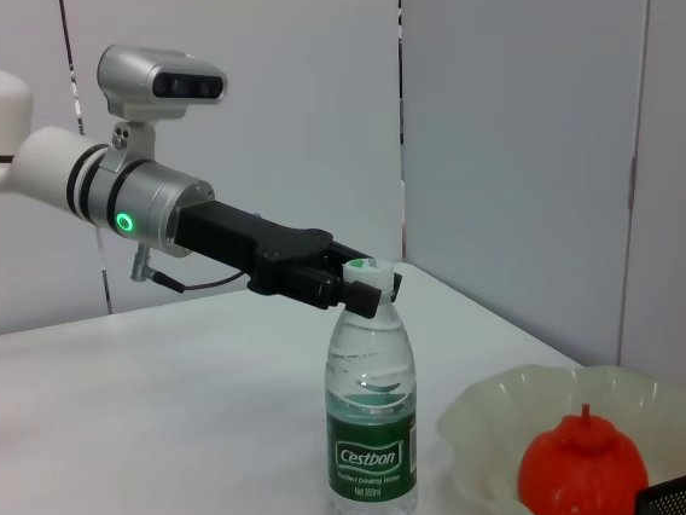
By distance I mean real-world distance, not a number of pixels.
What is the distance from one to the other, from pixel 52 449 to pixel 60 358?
0.589 feet

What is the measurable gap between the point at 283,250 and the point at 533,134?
39.6cm

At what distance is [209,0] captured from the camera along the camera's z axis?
0.847 m

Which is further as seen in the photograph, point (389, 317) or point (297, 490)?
point (297, 490)

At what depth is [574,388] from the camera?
59.2 centimetres

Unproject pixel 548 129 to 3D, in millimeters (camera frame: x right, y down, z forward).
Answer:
(205, -127, 725)

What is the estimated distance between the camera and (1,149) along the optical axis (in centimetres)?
51.7

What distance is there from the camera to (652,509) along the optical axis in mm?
352

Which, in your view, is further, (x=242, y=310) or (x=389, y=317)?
(x=242, y=310)

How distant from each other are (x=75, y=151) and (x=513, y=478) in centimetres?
39.2

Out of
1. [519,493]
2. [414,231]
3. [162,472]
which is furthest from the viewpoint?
[414,231]

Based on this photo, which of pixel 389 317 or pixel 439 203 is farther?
pixel 439 203

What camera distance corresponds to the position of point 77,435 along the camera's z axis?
64.0 centimetres

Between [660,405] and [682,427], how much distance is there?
0.024 m

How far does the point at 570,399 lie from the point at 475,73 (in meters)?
0.395

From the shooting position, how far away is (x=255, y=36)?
87.8cm

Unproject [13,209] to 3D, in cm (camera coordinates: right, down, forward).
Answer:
(-37.0, -5.4, 83.7)

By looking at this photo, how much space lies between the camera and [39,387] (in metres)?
0.728

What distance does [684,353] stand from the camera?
2.049 feet

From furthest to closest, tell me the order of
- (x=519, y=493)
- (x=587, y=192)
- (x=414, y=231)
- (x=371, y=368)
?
(x=414, y=231)
(x=587, y=192)
(x=519, y=493)
(x=371, y=368)

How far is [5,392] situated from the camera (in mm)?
719

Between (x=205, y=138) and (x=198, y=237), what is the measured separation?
43.8cm

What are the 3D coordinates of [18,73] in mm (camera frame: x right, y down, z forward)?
(-348, -198, 799)
